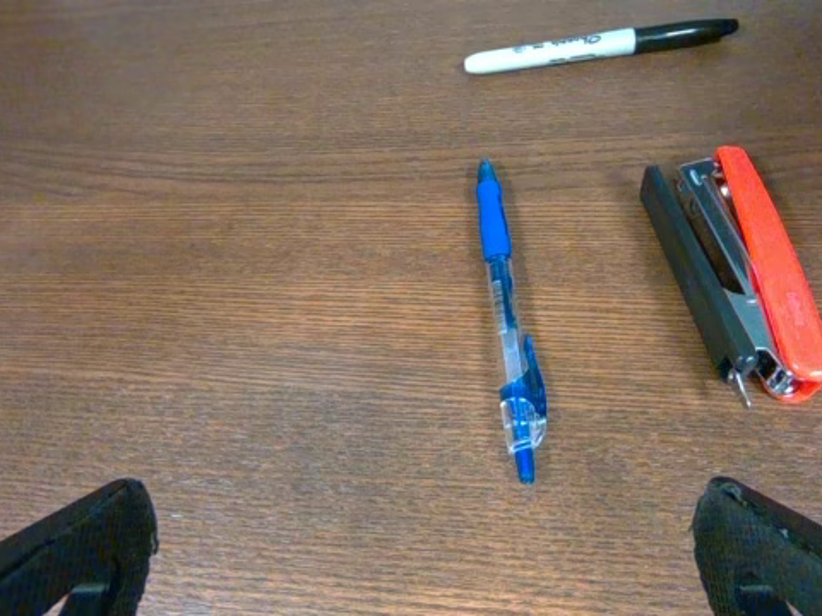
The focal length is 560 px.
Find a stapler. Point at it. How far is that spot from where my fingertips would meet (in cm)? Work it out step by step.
Where the fingertips would meet: at (425, 505), depth ≈ 9.5 cm
Stapler: at (716, 221), depth ≈ 20.8 cm
Ahead = object depth - fingertip depth = 20.8 - 9.5 = 11.3 cm
Right of the fingertips ≈ 10.8 cm
Down from the fingertips ≈ -6.7 cm
Total distance = sqrt(ahead^2 + right^2 + down^2) = sqrt(11.3^2 + 10.8^2 + (-6.7)^2) = 17.0 cm
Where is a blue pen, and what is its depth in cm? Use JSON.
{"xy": [523, 401], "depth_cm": 19.3}
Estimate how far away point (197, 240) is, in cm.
26.7
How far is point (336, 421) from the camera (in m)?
0.21
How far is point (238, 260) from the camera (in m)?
0.26
